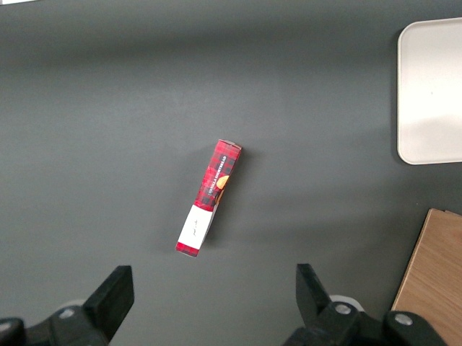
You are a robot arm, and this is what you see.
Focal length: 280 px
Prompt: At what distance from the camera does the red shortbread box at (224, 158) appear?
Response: 47.0 centimeters.

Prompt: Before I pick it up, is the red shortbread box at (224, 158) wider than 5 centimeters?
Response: Nope.

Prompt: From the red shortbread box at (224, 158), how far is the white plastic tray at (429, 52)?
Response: 42.3 centimeters.

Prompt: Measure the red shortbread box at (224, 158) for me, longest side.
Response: 21.3 centimeters.

